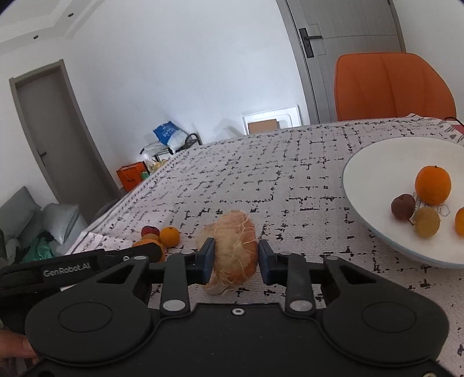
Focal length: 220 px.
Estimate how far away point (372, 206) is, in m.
0.178
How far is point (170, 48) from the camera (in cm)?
152.8
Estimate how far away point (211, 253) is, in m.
0.114
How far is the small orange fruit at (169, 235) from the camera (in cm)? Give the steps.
Real span ≈ 2.4 cm
Endpoints: (169, 226), (169, 247)
Apparent span = 247 - 226 = 21 px
Depth = focal length * real span / apparent span = 220 * 2.4 / 21 = 25.1 cm
